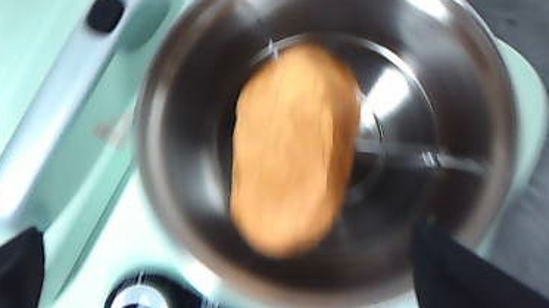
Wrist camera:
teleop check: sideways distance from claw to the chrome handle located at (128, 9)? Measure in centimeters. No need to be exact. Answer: left by 5 cm
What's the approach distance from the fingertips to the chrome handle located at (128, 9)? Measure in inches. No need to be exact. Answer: 8 in
